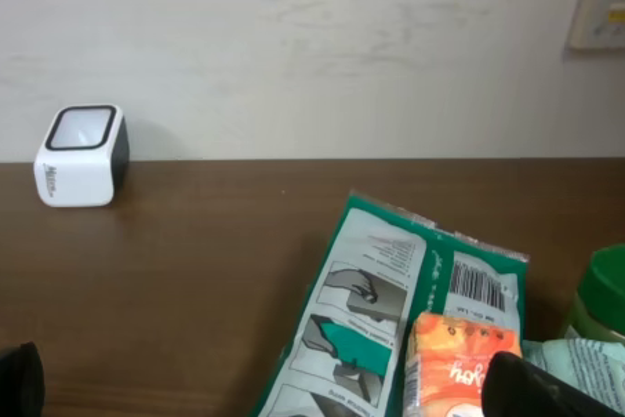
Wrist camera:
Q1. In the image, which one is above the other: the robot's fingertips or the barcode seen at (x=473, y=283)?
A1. The barcode seen at (x=473, y=283)

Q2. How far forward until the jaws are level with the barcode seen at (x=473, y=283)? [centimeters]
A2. About 18.4 cm

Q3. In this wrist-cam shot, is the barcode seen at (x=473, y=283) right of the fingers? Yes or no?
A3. Yes

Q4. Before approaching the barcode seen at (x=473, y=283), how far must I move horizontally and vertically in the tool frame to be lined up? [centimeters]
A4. 15.0 cm to the right / 9.9 cm down

